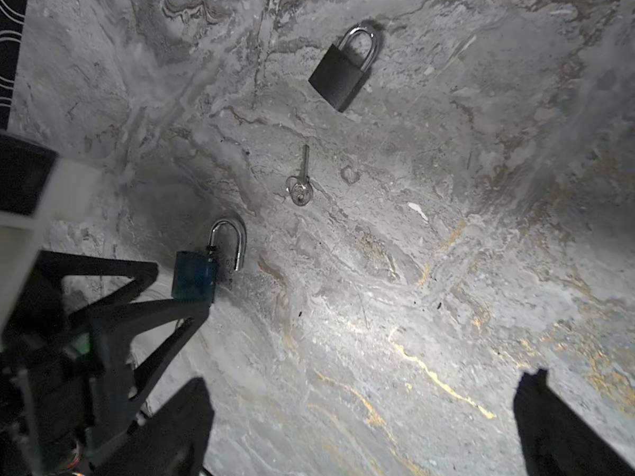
<question>With respect to the picture, does the black padlock at column 336, row 77 head down or up to reach the silver key at column 298, row 183?</question>
<answer>down</answer>
<question>Would a 10cm advance along the gripper axis leave the fingertips short of the level of the black padlock at column 336, row 77?</question>
<answer>yep</answer>
<question>which way should the gripper go, right or left, to line up with the silver key at column 298, row 183?</question>
<answer>left</answer>
